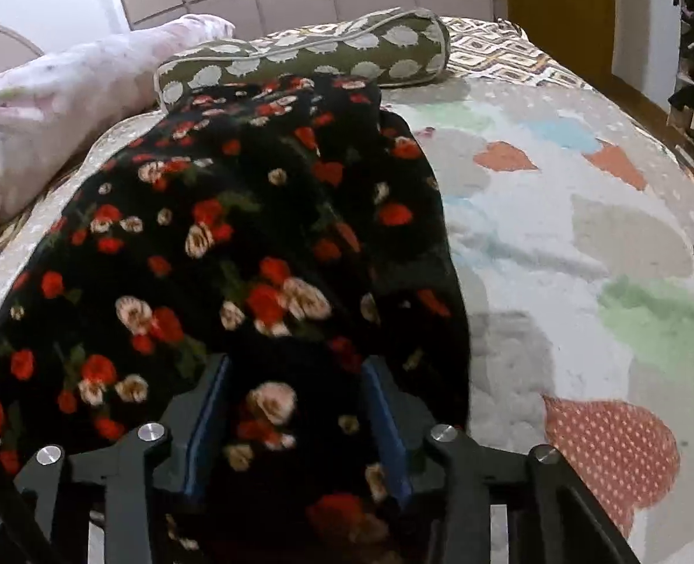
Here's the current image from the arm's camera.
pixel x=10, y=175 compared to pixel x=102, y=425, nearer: pixel x=102, y=425
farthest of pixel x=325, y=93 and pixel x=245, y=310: pixel x=325, y=93
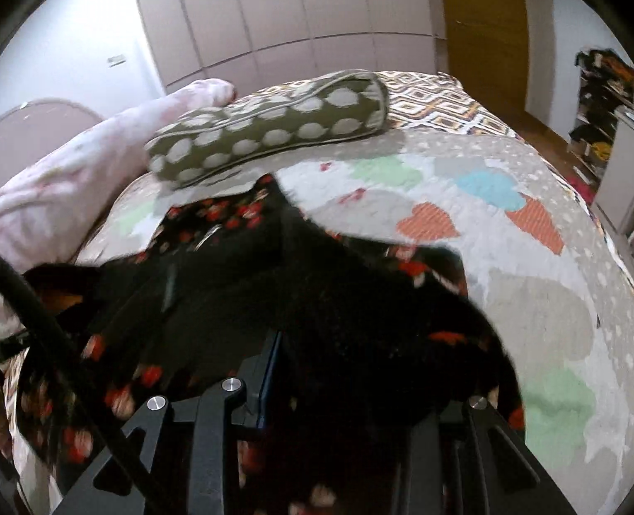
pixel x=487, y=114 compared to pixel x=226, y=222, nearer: pixel x=226, y=222
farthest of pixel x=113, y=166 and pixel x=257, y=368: pixel x=113, y=166
